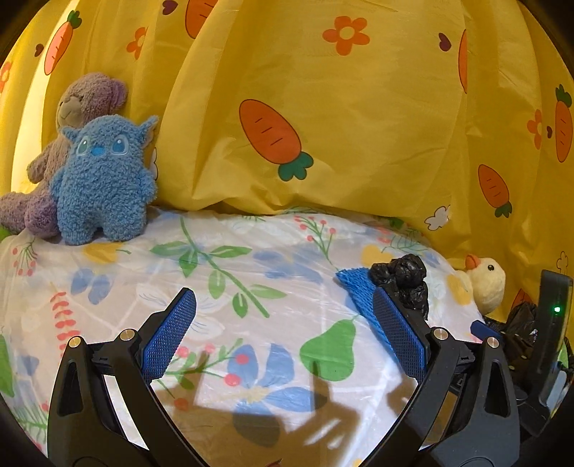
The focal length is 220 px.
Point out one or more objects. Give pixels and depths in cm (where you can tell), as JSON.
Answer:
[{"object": "floral plastic cover", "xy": [222, 273], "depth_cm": 26.6}, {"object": "curly blue monster plush", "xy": [102, 180], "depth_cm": 22.1}, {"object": "purple teddy bear", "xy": [90, 97]}]

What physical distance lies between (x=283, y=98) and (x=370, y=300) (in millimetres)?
333

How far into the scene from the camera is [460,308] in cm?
26.9

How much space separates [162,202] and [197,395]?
0.309 meters

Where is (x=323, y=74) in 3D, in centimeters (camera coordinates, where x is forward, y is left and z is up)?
(28.5, -6.4, 24.8)

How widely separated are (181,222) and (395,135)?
0.360 meters

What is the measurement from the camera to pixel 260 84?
0.298 m

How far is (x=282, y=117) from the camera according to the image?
33.6cm

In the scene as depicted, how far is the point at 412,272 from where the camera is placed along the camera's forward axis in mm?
254

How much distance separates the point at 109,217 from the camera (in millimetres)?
244

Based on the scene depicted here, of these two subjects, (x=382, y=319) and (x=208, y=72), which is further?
(x=208, y=72)

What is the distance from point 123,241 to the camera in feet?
0.876

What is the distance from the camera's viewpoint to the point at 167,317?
7.9 cm

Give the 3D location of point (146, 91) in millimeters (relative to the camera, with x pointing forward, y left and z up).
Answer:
(260, 232, 231)

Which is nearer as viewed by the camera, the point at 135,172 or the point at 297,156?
the point at 135,172

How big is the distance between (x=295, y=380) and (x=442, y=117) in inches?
15.26

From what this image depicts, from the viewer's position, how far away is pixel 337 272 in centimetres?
31.4

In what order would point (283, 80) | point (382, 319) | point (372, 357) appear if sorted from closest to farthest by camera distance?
point (382, 319) → point (372, 357) → point (283, 80)
